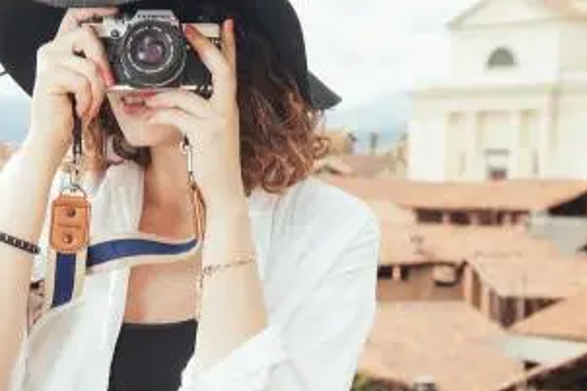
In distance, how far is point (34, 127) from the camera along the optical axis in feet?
4.97

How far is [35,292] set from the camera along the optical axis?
5.04 ft

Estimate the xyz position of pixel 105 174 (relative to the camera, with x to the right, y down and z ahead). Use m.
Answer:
(-0.25, -0.03, 1.66)

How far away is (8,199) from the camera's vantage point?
1.49 meters

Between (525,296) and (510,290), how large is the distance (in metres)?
0.39

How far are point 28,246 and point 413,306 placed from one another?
81.4 ft

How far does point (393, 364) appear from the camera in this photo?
2028 centimetres

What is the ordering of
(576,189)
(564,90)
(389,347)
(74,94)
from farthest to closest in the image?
(564,90) → (576,189) → (389,347) → (74,94)

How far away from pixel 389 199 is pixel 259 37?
3642 cm

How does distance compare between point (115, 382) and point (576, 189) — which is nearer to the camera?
point (115, 382)

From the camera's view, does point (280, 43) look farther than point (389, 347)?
No

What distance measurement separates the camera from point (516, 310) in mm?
23367

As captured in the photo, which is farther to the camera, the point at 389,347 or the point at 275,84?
the point at 389,347

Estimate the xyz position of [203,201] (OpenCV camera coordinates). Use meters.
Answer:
(-0.11, 0.01, 1.51)

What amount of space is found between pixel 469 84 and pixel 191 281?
149 feet

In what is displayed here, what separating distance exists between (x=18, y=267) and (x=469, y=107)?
45.6 metres

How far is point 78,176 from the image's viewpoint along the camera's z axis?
1625 mm

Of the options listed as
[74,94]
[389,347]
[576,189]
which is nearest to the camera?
[74,94]

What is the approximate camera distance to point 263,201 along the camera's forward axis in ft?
5.32

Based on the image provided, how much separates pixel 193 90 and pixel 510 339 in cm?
1789

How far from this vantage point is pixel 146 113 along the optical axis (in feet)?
5.01

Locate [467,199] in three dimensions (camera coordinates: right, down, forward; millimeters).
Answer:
(5019, 111, 36528)

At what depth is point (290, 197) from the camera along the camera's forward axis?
5.34 feet
